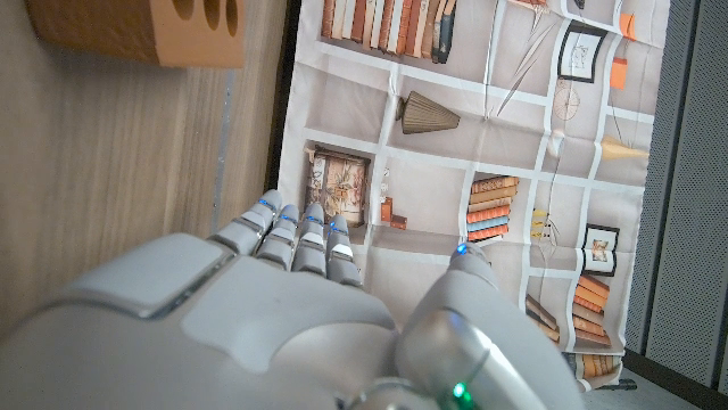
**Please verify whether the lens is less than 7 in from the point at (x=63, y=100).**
Yes

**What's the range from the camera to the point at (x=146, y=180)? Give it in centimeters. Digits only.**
15.0

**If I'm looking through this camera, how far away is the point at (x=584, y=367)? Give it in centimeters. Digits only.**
59.2

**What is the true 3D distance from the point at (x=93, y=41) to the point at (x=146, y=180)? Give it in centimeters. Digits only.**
8.1

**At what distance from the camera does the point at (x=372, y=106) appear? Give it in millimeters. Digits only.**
485

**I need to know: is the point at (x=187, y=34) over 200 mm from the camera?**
No

